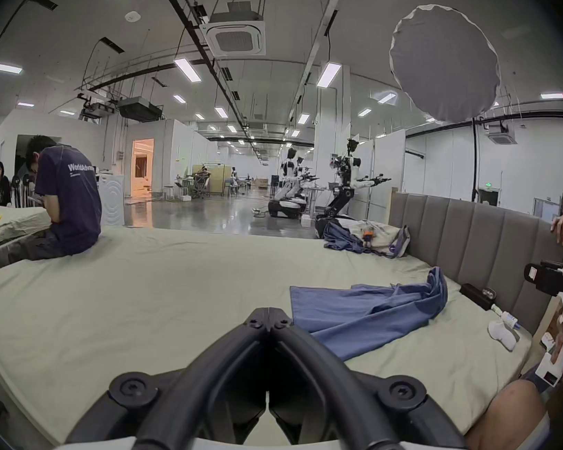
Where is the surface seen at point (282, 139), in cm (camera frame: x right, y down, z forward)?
(5.3, -355.9, 763.2)

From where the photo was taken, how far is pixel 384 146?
9.579 feet

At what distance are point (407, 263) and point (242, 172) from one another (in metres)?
7.281

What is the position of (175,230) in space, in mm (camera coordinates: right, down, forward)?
(-641, 33, 1070)

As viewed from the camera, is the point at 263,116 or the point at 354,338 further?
the point at 263,116

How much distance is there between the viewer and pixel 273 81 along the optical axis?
19.498 feet

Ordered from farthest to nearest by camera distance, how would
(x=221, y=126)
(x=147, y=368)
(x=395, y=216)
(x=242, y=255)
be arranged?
(x=221, y=126)
(x=395, y=216)
(x=242, y=255)
(x=147, y=368)

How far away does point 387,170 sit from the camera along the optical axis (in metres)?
2.826

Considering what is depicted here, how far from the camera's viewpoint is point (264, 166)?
748.4 cm

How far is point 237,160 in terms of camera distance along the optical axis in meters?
7.374

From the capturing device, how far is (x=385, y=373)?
10.71 inches

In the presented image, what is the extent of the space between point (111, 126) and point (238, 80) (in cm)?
518.6

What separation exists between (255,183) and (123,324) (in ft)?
24.025

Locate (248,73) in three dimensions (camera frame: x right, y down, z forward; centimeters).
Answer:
(-113.7, -561.2, 575.3)

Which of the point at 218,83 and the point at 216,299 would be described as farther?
the point at 218,83

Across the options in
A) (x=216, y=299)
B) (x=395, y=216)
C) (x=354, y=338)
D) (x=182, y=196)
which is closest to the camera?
(x=354, y=338)

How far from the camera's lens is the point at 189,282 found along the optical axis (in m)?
0.546

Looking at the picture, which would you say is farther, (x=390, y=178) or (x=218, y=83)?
(x=218, y=83)

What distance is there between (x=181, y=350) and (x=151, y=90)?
8.208 m

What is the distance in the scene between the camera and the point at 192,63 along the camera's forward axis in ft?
10.775

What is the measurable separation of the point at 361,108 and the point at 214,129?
6117 mm

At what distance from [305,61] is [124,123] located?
7.073 metres

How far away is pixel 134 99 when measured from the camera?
14.105ft
